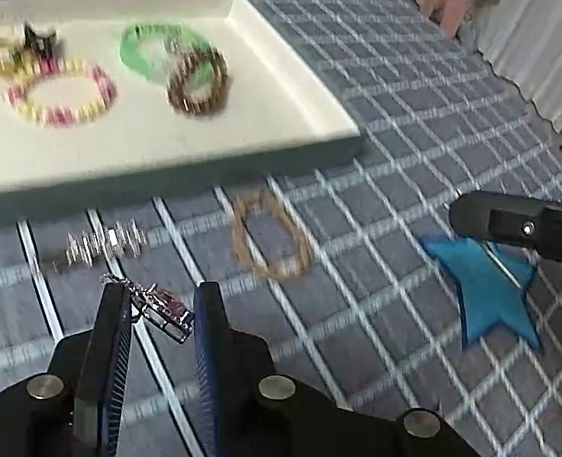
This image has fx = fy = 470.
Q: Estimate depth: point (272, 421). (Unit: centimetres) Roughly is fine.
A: 7 centimeters
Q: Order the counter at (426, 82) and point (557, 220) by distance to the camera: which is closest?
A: Point (557, 220)
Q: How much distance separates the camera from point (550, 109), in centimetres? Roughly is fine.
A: 212 centimeters
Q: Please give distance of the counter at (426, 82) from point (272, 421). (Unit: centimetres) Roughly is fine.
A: 49 centimeters
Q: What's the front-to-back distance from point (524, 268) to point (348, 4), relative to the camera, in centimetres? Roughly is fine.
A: 21 centimeters
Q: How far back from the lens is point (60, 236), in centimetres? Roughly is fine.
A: 23 centimeters
